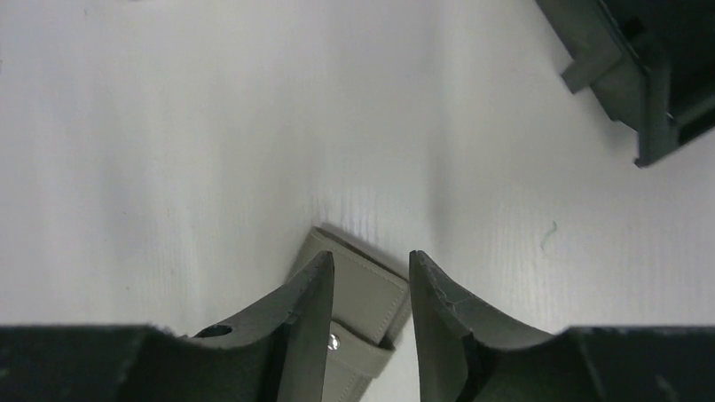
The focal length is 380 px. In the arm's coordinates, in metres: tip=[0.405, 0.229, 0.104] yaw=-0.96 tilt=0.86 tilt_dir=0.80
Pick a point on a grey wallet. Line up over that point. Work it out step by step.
Grey wallet: at (372, 293)
Where the gripper would land: (403, 234)
Error right in the image ≈ -0.017 m
Error up in the image ≈ -0.035 m
Image right, in the arm's axes = (cos(yaw), sin(yaw)) = (cos(-0.96), sin(-0.96)) = (0.574, -0.819)
Image up, in the arm's axes = (-sin(yaw), cos(yaw)) = (0.819, 0.574)
Move = error right · image right + error up · image up = -0.017 · (0.574, -0.819) + (-0.035) · (0.819, 0.574) = (-0.038, -0.006) m
Goal = tip + move = (0.405, 0.229) + (-0.038, -0.006) = (0.367, 0.223) m
Length of the move = √((-0.038)² + (-0.006)²) = 0.038 m
Lined up to begin with (within 0.02 m)? 0.038 ≥ 0.02, so no
